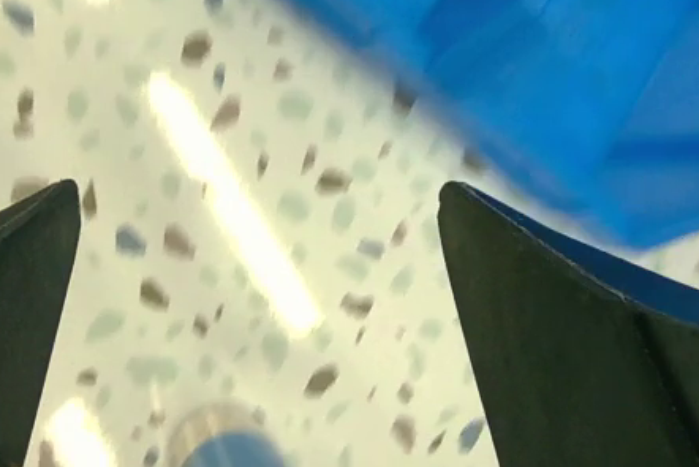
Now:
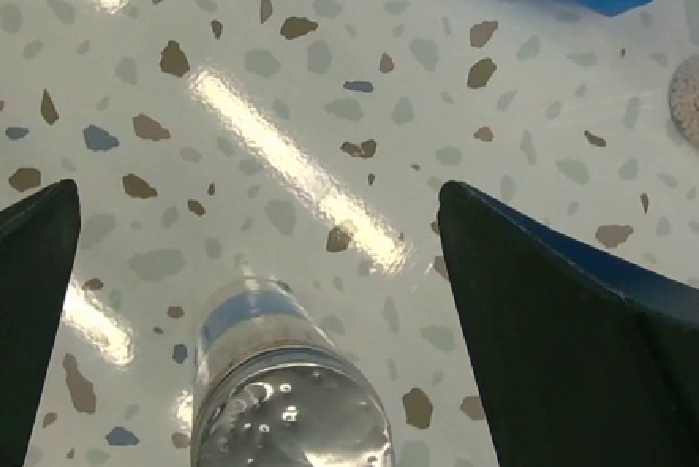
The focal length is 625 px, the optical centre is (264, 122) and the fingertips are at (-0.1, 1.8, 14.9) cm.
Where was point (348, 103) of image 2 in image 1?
[358, 261]
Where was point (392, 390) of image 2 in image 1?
out of view
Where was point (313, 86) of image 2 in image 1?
[332, 238]
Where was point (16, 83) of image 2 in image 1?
[66, 168]
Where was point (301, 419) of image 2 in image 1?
out of view
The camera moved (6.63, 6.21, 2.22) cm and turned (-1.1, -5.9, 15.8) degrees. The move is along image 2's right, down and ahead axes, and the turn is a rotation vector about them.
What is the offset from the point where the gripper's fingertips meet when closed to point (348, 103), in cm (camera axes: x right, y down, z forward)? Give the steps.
Match in image 1: (358, 261)
Lens distortion: small
With the camera's turn undone = (358, 261) rotated by (1.1, 5.9, -15.8) degrees = (458, 211)
Disparity in x = 458 - 348 = 110 px
Pixels from centre = 458 - 264 = 194 px
Depth = (focal length * move right - pixels from centre * move ahead) / disparity = (625 * 6.63 - 194 * 2.22) / 110 = (4143.75 - 430.68) / 110 = 3713.07 / 110 = 33.8 cm
Right of the camera = (x - centre x) * depth / focal length = (348 - 264) * 33.8 / 625 = 4.5 cm
Down from the camera = (y - centre y) * depth / focal length = (103 - 122) * 33.8 / 625 = -1.0 cm
Offset = (right, down, depth) - fingertips = (4.5, -1.0, 33.8) - (-0.1, 1.8, 14.9) = (4.6, -2.8, 18.9) cm
Between the fingers? no
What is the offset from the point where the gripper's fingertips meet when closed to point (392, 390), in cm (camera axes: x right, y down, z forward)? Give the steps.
Match in image 1: out of view, so can't triangulate
Depth: about 32.3 cm
Right of the camera: about 6.7 cm
Down from the camera: about 14.0 cm
Offset = (right, down, depth) - fingertips = (6.7, 14.0, 32.3) - (-0.1, 1.8, 14.9) = (6.8, 12.2, 17.4) cm
Between the fingers? no
